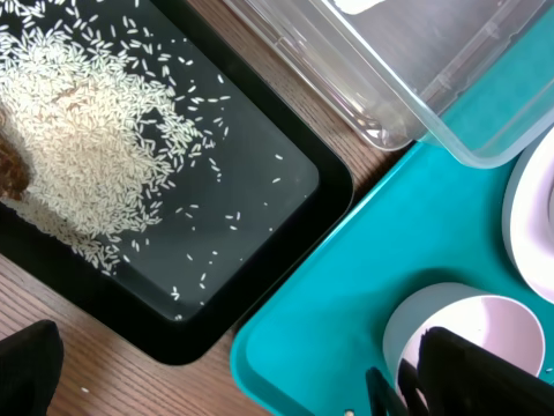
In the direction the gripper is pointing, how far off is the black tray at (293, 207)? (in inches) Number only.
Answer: 7.3
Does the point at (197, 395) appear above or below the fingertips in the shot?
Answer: below
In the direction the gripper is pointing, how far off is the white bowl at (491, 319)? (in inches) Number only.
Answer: 6.6
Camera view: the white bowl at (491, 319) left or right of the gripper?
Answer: right
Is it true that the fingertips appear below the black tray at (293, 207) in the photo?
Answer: yes
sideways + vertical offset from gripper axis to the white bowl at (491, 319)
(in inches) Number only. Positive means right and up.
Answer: (8.2, -5.8)
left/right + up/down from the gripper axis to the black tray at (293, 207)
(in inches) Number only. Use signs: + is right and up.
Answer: (1.5, -2.0)
